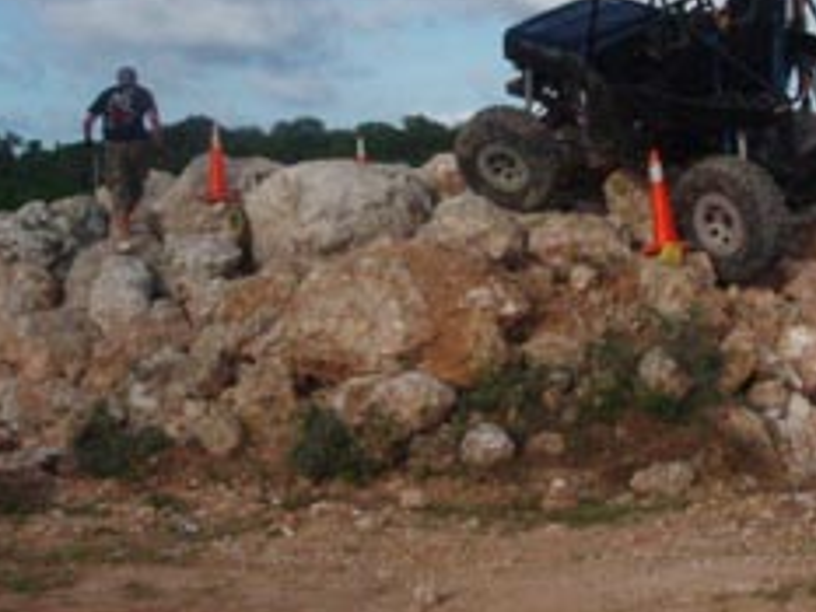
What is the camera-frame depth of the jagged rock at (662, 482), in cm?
954.7
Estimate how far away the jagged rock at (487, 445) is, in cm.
989.1
